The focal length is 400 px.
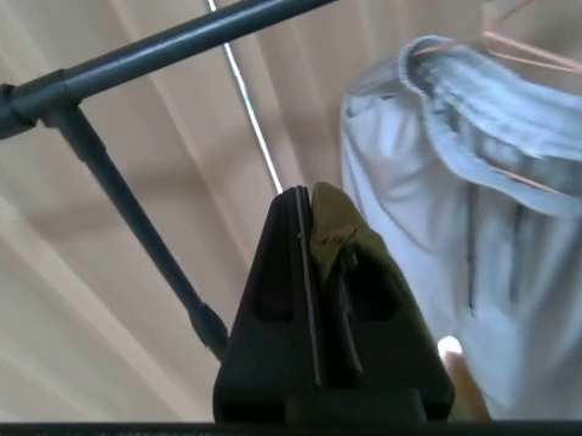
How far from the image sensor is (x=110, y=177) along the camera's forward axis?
0.281 m

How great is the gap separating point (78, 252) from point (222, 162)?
12.01 inches

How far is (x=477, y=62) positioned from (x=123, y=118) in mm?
451

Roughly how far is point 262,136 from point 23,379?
79.7cm

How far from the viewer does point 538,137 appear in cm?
33.2

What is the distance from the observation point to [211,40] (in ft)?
0.876

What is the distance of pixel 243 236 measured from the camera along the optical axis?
2.549 ft

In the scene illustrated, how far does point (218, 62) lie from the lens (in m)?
0.528

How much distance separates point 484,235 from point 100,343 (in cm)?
80.5

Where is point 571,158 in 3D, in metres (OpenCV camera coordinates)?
(0.221, -0.047, 0.316)

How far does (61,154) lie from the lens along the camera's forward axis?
1.886 feet

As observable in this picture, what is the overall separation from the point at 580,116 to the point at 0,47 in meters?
0.619

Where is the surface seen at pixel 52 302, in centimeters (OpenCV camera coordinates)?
(-46.8, 16.6, 74.7)

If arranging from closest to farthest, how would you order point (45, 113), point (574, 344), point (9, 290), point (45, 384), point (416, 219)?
1. point (45, 113)
2. point (574, 344)
3. point (416, 219)
4. point (9, 290)
5. point (45, 384)

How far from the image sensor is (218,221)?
2.439 feet

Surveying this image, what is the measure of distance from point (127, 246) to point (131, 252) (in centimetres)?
1.5

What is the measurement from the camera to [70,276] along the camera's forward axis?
0.710 m

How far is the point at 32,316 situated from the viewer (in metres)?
0.756

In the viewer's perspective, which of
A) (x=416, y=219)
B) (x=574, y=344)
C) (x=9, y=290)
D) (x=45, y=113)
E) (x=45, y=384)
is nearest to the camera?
(x=45, y=113)

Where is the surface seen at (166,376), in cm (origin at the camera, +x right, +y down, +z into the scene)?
(-31.7, 40.1, 97.7)

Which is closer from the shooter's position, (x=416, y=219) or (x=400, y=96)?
(x=400, y=96)

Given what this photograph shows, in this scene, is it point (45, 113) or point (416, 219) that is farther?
point (416, 219)
